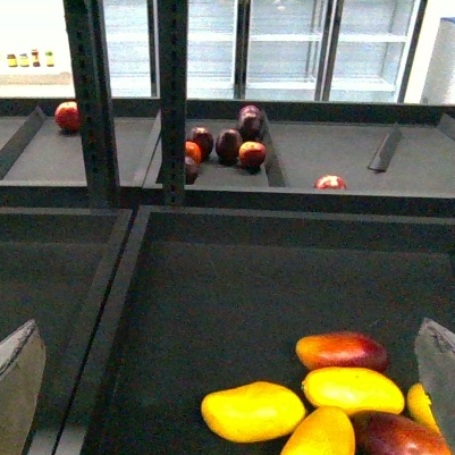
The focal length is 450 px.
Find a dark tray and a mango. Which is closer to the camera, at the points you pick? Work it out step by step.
Dark tray: at (217, 293), depth ≈ 77.0 cm
Mango: at (254, 412), depth ≈ 51.9 cm
Comparison: 51.9 < 77.0
Answer: mango
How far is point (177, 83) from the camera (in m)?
0.79
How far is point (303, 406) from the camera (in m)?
0.54
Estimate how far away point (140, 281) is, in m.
0.79
